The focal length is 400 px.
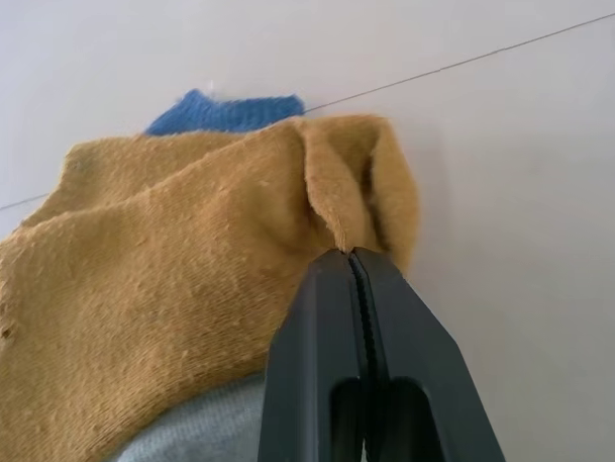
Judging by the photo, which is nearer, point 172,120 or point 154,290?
point 154,290

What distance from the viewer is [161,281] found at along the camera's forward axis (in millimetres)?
100

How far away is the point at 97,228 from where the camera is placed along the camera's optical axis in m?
0.114

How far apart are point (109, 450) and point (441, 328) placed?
7.7 centimetres

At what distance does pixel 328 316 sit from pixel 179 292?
0.046m

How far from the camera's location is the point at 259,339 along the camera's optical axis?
3.47 inches

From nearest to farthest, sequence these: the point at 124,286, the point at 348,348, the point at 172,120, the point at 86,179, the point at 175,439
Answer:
the point at 348,348, the point at 175,439, the point at 124,286, the point at 86,179, the point at 172,120

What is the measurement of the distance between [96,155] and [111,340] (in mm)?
78

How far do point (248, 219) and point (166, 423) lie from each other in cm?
5.0

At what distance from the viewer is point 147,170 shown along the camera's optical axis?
138mm

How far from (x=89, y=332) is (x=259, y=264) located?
4.8 centimetres

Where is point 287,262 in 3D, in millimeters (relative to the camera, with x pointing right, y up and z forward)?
(-5, -8, 100)

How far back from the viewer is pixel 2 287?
0.346 feet

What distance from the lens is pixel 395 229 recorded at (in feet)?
0.351

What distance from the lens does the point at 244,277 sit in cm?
9.5

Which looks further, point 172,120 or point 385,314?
point 172,120

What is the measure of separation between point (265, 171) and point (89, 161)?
0.077 meters

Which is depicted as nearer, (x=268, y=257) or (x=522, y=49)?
(x=268, y=257)

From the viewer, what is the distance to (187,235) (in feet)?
0.346

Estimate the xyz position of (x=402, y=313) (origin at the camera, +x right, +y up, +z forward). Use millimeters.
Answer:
(16, -14, 69)

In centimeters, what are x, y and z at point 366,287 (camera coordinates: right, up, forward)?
(1.1, -1.1, 7.4)

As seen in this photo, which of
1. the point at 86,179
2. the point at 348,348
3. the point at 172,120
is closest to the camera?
the point at 348,348

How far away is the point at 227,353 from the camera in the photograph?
0.088m
